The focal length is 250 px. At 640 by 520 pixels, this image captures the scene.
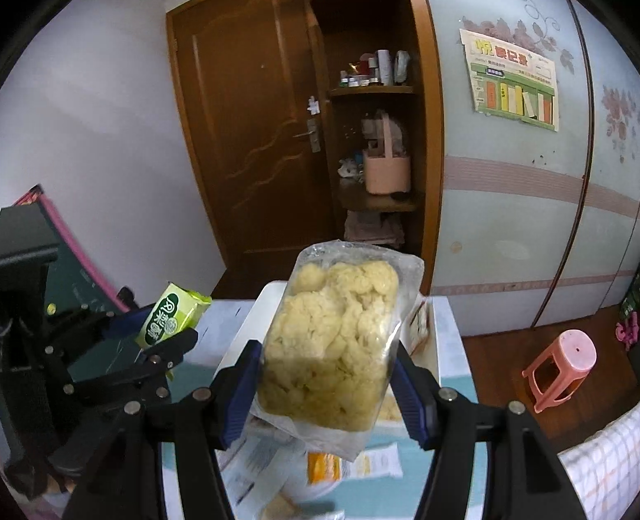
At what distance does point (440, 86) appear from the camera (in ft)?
1.748

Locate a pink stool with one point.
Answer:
(561, 369)

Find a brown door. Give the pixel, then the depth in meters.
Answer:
(249, 131), 1.276 meters

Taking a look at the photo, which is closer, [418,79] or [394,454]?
[394,454]

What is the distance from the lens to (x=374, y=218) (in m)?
1.256

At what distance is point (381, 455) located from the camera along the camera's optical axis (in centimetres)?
25.0

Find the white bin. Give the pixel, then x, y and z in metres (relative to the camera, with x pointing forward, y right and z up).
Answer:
[246,332], at (0.401, -0.126, -0.122)

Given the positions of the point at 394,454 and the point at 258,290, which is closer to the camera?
the point at 394,454

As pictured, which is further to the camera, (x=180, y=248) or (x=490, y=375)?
(x=180, y=248)

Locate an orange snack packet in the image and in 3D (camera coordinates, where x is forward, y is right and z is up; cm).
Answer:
(327, 468), at (24.4, 0.9, -27.0)

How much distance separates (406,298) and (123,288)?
865mm

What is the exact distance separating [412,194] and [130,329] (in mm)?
945

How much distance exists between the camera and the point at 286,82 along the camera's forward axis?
1.098 meters

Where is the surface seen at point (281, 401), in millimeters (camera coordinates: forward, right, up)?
(94, -17, -60)

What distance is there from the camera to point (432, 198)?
73.4 centimetres

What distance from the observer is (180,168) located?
1.277 meters

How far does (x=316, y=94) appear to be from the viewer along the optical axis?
1125mm

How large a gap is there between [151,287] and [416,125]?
1345mm

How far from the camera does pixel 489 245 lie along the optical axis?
81.5cm

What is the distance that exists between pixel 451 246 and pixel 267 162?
1.084m

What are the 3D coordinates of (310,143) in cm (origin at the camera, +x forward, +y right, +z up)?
(128.5, -5.1, 64.8)
